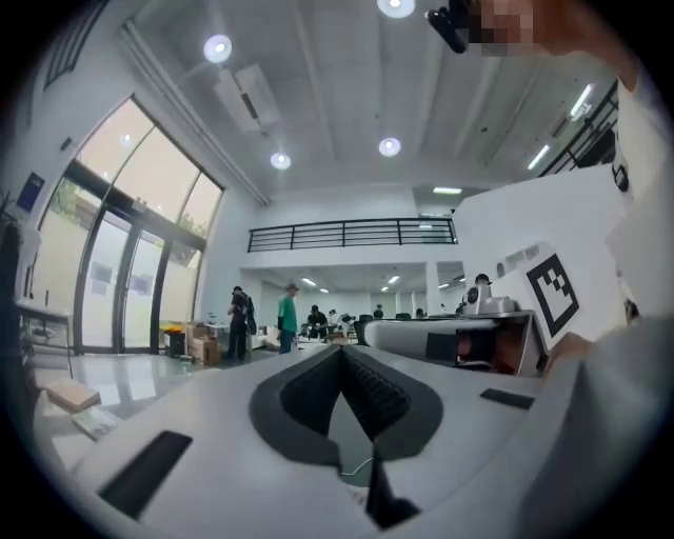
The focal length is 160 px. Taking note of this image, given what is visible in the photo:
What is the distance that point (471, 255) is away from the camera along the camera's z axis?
10.511 feet

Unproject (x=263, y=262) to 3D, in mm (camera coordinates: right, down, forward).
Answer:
(-2188, -127, 4320)

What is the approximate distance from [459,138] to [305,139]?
16.071 feet

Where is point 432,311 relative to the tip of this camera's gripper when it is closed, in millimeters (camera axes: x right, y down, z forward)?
(2246, 1023, 3369)

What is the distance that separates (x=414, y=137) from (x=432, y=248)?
3.571 m

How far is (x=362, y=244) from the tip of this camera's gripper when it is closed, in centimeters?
415.5

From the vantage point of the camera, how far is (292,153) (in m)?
4.243

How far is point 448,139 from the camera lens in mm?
3743

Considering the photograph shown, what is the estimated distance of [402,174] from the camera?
4.546 m

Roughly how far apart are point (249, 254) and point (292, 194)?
8.117 ft

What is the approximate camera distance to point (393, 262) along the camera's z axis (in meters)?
3.814

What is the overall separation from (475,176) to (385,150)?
3685mm

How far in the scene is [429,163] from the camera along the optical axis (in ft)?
14.581

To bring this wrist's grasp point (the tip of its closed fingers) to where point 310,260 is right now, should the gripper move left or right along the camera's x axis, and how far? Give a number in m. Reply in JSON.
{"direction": "left", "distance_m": 0.787}

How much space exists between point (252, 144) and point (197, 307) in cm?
470.3

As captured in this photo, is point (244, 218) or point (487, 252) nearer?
point (487, 252)

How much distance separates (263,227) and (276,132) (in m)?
2.909

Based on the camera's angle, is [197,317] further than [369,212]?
No

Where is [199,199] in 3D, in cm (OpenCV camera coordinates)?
(-357.0, -172.6, 308.6)

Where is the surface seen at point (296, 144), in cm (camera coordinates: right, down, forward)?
(-130.6, -370.4, 401.4)

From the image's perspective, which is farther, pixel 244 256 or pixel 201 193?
pixel 244 256

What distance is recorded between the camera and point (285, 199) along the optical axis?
503.8 centimetres

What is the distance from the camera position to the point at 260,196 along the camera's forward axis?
4.671 metres

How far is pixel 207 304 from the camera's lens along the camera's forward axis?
320.7 centimetres

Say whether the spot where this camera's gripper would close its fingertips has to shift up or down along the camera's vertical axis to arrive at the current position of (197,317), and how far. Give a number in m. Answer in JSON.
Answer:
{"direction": "down", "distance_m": 1.146}
